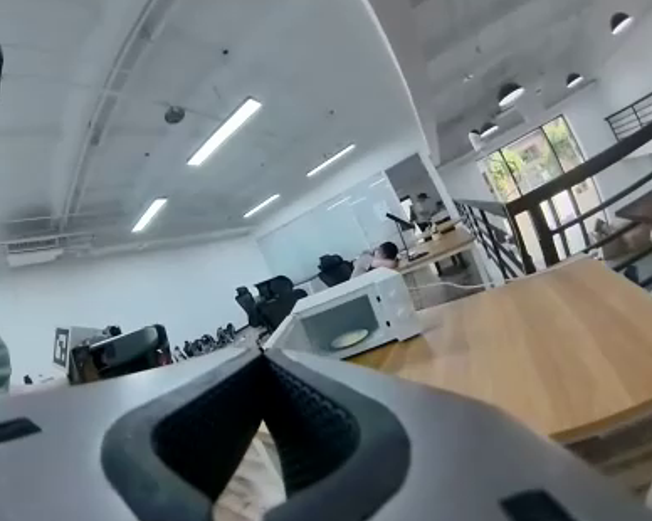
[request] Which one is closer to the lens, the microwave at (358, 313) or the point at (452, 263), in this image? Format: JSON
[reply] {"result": "microwave at (358, 313)"}
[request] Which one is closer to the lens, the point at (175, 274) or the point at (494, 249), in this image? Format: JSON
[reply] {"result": "point at (494, 249)"}
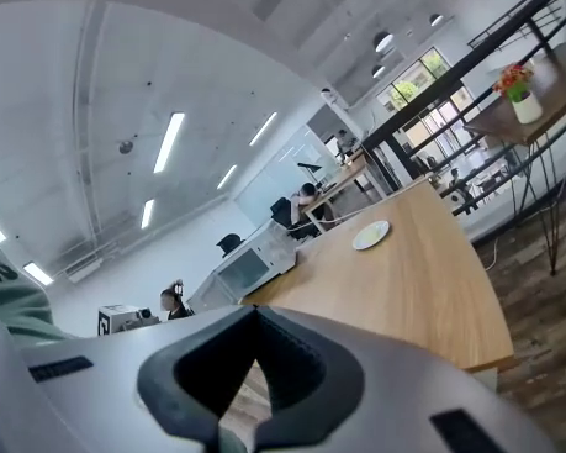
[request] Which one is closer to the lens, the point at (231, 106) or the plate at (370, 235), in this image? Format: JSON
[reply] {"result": "plate at (370, 235)"}
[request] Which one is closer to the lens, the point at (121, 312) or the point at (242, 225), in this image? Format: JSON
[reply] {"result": "point at (121, 312)"}
